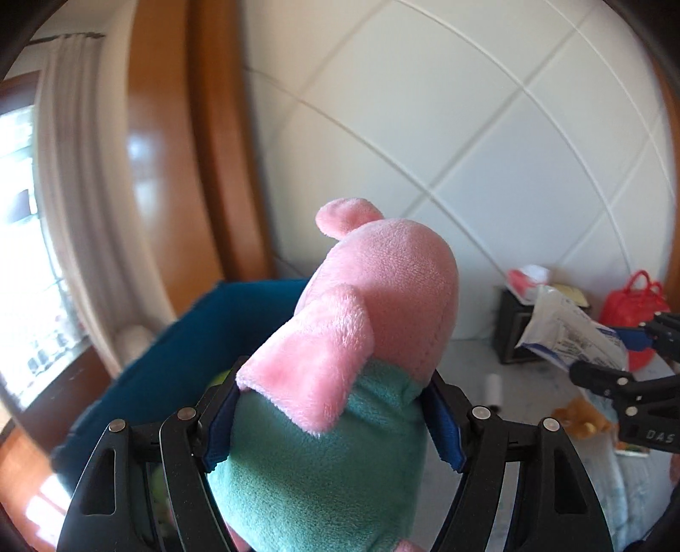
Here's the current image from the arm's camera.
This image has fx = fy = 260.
[INFO] range to the blue fabric bin located at (179, 353): 41.6 centimeters
[INFO] the teal shirt located at (333, 474)/the point at (325, 102) closer to camera: the teal shirt located at (333, 474)
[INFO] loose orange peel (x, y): no loose orange peel visible
